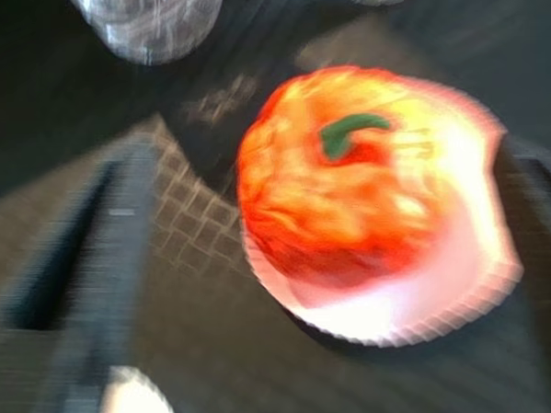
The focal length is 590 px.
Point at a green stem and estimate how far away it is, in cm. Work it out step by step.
Pixel: (338, 130)
Edges: (323, 148), (377, 115)
Span in pixels = sqrt((377 - 323)^2 + (148 - 115)^2) = 63 px
Real span: about 2.0 cm
Distance = focal length * real span / span in pixels = 590 * 2.0 / 63 = 18.7 cm
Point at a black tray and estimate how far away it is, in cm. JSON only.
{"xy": [526, 401], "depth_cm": 20.7}
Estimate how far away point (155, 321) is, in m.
0.248
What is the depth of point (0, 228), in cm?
28.0
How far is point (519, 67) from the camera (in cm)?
25.2
